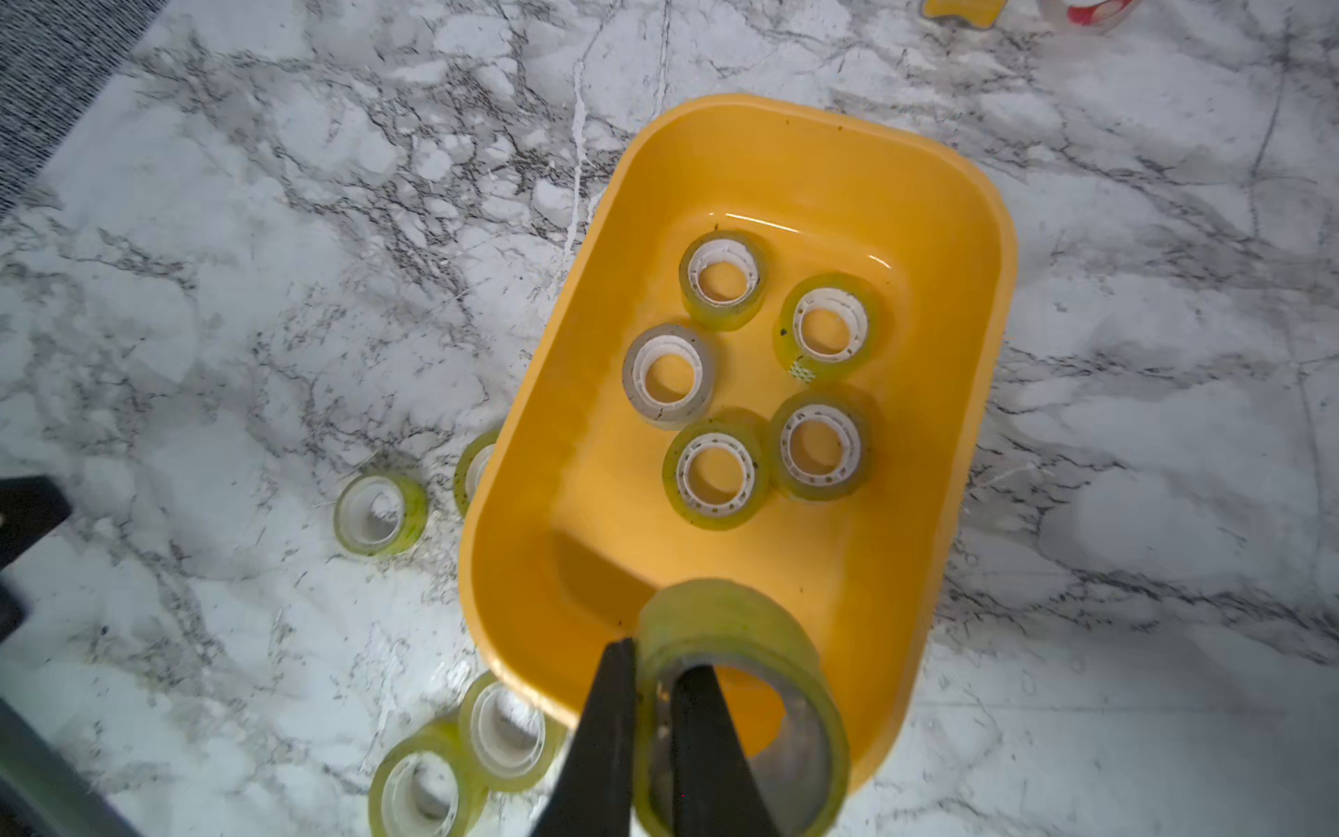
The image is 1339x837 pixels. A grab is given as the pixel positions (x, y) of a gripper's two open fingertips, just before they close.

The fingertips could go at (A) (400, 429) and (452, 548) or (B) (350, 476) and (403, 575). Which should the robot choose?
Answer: B

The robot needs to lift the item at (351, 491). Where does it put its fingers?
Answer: [[377, 578], [400, 453]]

